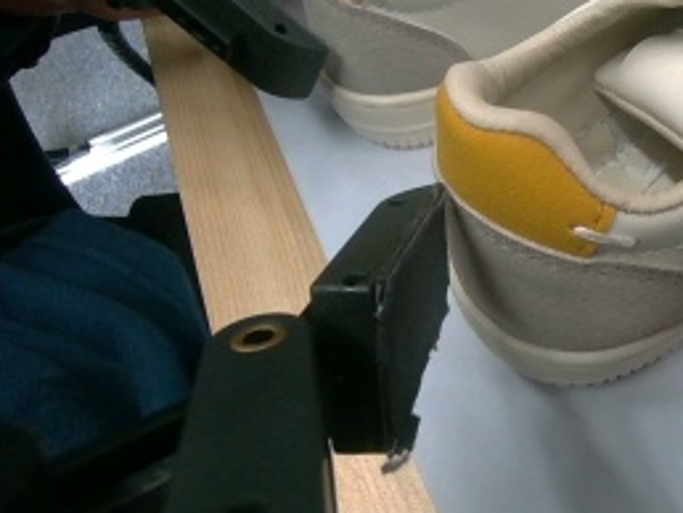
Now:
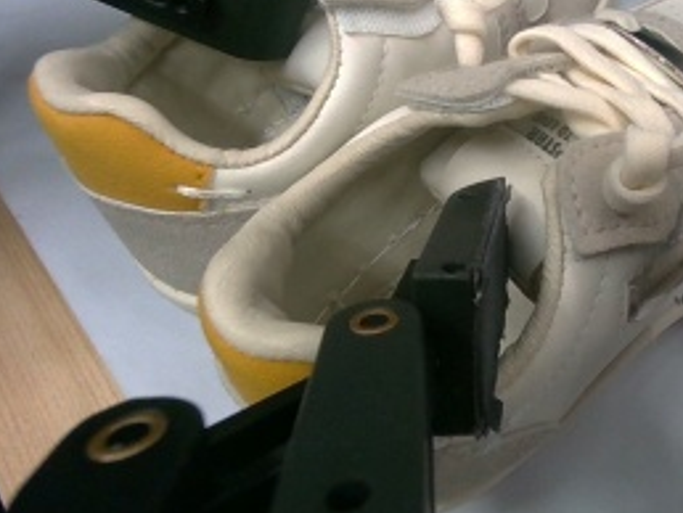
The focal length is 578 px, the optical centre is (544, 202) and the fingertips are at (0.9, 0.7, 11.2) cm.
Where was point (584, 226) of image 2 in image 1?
out of view
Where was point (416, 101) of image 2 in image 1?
out of view
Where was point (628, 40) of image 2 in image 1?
out of view
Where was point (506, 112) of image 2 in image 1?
out of view
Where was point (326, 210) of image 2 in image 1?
[525, 83]
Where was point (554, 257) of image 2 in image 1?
out of view
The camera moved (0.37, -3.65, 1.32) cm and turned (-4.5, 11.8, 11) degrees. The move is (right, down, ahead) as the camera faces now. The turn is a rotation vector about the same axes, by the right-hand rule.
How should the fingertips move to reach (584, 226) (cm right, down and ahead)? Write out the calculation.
In image 1: out of view, so can't triangulate
Depth by eye ~ 8.3 cm
Right of the camera = (x - centre x) * depth / focal length = (584 - 544) * 8.3 / 578 = 0.6 cm
Down from the camera = (y - centre y) * depth / focal length = (226 - 202) * 8.3 / 578 = 0.3 cm
Offset = (right, down, depth) - fingertips = (0.6, 0.3, 8.3) - (0.9, 0.7, 11.2) = (-0.3, -0.4, -2.9) cm
Between the fingers? maybe
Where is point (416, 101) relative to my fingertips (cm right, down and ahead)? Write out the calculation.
In image 1: out of view, so can't triangulate
Depth by eye ~ 9.4 cm
Right of the camera = (x - centre x) * depth / focal length = (416 - 544) * 9.4 / 578 = -2.1 cm
Down from the camera = (y - centre y) * depth / focal length = (101 - 202) * 9.4 / 578 = -1.6 cm
Offset = (right, down, depth) - fingertips = (-2.1, -1.6, 9.4) - (0.9, 0.7, 11.2) = (-3.0, -2.3, -1.8) cm
Between the fingers? no
